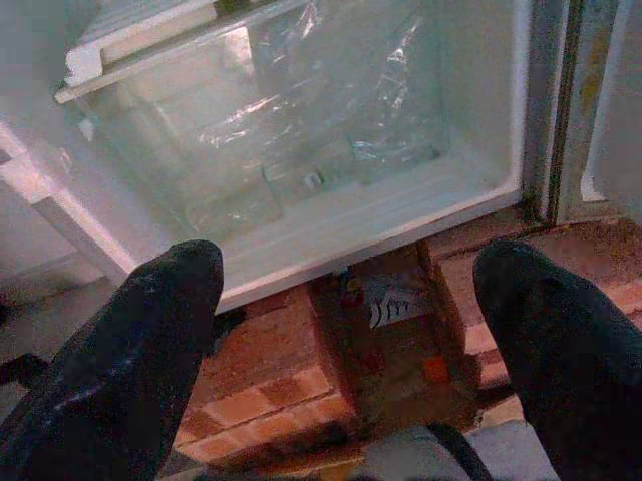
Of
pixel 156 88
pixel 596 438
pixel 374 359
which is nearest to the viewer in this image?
pixel 596 438

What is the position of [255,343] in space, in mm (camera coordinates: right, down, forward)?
(-77, 112, 460)

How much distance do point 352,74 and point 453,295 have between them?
0.246m

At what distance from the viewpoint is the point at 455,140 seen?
47.4 cm

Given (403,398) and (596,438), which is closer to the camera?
(596,438)

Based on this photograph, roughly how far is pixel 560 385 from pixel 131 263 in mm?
397

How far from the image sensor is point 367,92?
0.424 meters

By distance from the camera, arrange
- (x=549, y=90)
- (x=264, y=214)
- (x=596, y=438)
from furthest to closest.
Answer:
1. (x=264, y=214)
2. (x=549, y=90)
3. (x=596, y=438)

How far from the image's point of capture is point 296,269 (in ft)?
1.475

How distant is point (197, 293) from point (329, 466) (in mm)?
485

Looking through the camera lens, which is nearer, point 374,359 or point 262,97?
point 262,97

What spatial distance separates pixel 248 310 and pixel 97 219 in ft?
0.650

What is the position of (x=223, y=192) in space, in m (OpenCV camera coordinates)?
(-0.120, -0.060, 0.488)

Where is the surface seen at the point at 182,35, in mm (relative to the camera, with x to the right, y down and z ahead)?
(-118, -173, 337)

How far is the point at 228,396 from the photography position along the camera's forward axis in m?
0.431

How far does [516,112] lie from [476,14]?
0.092 m

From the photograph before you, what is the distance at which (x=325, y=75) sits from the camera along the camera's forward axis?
1.328 feet

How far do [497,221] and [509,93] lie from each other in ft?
0.484

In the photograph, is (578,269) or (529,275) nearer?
(529,275)

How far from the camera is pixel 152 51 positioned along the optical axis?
1.117 feet

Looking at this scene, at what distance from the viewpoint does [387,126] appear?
17.95 inches

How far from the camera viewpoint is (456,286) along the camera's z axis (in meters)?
0.426

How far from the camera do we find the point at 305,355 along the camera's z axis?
0.434 meters
